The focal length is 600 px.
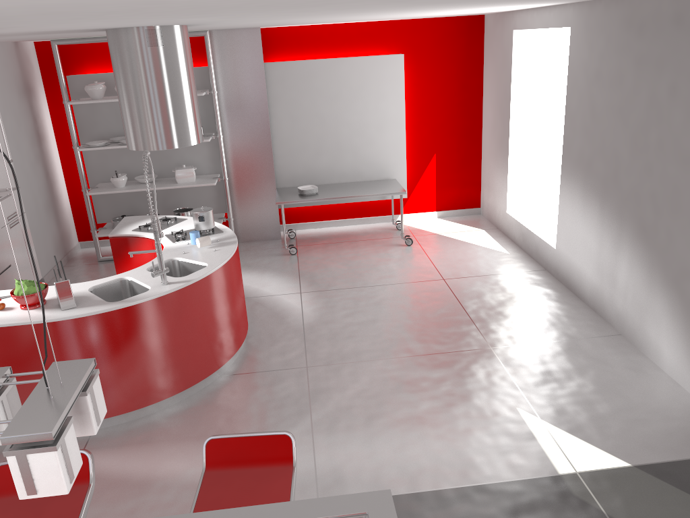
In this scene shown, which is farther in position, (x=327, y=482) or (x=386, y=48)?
(x=386, y=48)

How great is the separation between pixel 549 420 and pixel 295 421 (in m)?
1.69

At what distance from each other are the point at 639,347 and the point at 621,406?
0.86 meters

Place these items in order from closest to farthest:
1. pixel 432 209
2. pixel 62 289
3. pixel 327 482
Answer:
pixel 327 482 → pixel 62 289 → pixel 432 209

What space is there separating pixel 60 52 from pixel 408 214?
4812 mm

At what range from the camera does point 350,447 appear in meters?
3.78

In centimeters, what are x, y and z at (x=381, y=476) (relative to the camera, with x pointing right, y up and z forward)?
(22, -128, 352)

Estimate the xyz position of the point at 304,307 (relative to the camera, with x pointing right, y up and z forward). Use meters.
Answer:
(-0.39, -0.47, 5.81)

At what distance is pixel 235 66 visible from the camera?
23.2 feet

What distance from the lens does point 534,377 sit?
442cm

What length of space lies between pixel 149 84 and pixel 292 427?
2875mm

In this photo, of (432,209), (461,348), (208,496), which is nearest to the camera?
(208,496)

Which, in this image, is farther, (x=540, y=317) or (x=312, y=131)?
(x=312, y=131)

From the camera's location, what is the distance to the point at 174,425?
4.11 metres

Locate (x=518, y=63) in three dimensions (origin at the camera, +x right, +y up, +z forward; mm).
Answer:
(1965, 2217, 6767)

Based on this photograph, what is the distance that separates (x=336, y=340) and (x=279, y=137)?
330 cm

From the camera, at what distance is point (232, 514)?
6.37ft

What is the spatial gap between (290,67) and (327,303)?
3080 millimetres

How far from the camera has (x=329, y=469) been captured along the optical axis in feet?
11.8

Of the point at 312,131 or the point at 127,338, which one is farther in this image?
the point at 312,131

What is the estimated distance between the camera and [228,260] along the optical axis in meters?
4.64

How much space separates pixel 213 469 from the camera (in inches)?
100

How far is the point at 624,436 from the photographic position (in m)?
3.73
